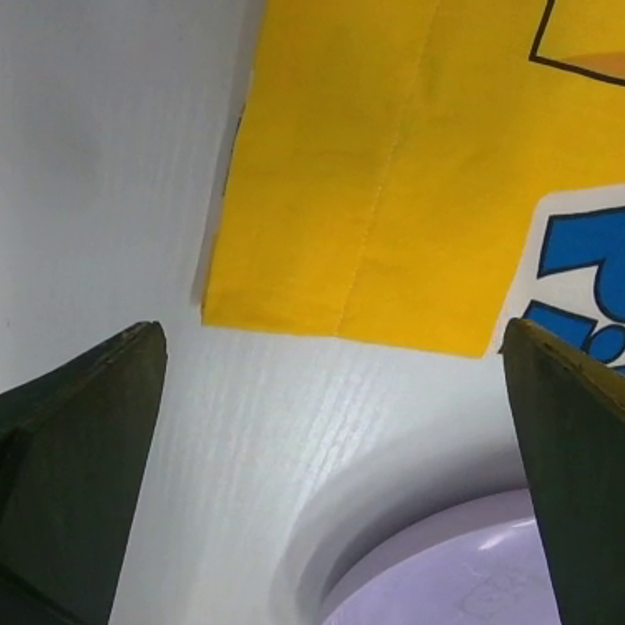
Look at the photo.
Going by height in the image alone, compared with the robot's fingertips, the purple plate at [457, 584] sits lower.
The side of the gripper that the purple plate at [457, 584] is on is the right.
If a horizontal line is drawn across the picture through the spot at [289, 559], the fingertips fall above it.
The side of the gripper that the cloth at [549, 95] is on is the right.
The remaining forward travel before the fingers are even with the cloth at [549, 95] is 6.5 centimeters.
